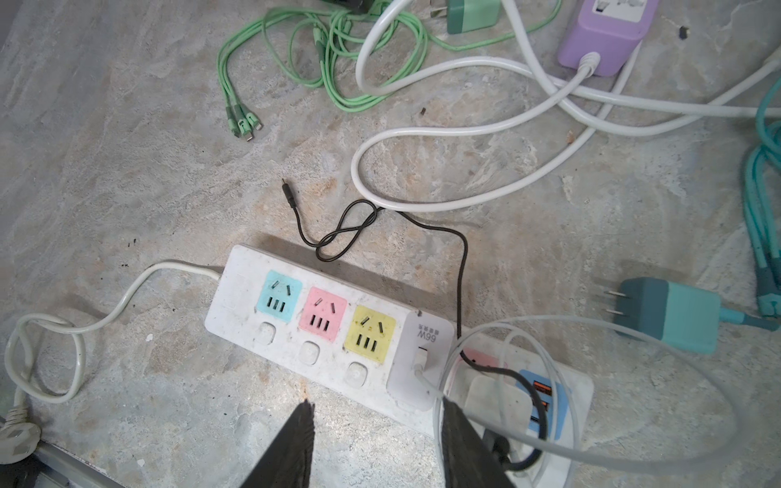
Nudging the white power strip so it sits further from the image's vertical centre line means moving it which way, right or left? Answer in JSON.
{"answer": "left"}
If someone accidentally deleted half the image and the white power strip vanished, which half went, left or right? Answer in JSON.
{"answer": "left"}
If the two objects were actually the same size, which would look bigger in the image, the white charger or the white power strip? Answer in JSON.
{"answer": "the white charger"}
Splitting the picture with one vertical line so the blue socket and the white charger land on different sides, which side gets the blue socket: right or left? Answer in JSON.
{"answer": "left"}
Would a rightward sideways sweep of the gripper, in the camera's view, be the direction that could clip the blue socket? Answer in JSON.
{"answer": "no"}
